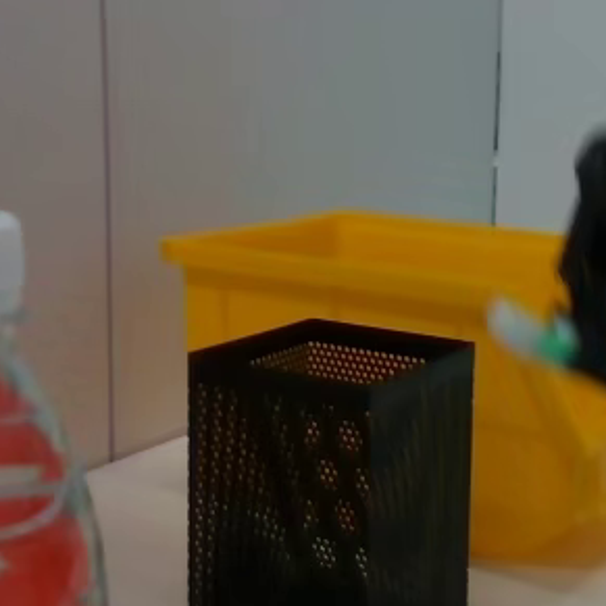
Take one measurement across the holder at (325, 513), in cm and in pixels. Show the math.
Real span ≈ 9.6 cm
Edges: (188, 519), (469, 519)
Span in the image = 469 - 188 = 281 px
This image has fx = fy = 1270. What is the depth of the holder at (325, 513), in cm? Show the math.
Depth = focal length · real span / span in the image = 1270 · 9.6 / 281 = 43.4 cm
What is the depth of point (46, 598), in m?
0.235
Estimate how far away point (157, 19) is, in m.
0.630
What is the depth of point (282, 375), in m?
0.395
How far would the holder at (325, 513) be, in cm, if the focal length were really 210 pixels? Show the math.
Depth = focal length · real span / span in the image = 210 · 9.6 / 281 = 7.2 cm
